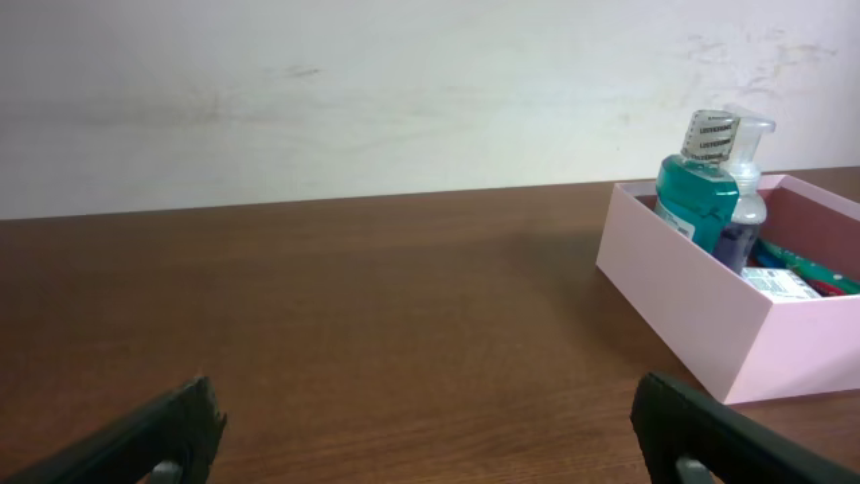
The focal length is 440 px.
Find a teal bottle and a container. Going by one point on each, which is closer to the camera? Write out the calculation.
Teal bottle: at (696, 187), depth ≈ 32.9 cm
Container: at (762, 348), depth ≈ 27.9 cm
Depths: 27.9 < 32.9
Answer: container
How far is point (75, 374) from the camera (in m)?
0.33
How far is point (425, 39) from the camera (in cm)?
54.6
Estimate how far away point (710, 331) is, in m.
0.31
